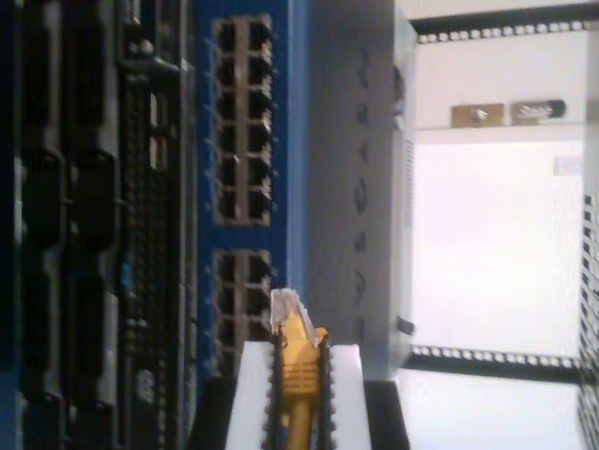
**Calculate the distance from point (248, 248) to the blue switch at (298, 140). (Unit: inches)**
From point (248, 248) to the blue switch at (298, 140) it is 2.0 inches.

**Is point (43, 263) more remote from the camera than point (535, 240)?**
No

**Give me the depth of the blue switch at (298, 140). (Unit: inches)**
The distance between the camera and the blue switch at (298, 140) comes out to 10.2 inches.

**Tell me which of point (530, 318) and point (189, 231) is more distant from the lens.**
In this photo, of point (530, 318) and point (189, 231), the more distant one is point (530, 318).

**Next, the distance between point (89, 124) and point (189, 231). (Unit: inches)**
From point (89, 124) to point (189, 231) it is 2.6 inches.

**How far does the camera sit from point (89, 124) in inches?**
From where the picture was taken, point (89, 124) is about 10.5 inches away.

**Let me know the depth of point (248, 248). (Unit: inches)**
The photo places point (248, 248) at a depth of 10.1 inches.

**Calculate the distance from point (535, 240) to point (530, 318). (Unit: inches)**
Point (530, 318) lies at a distance from point (535, 240) of about 10.2 inches.

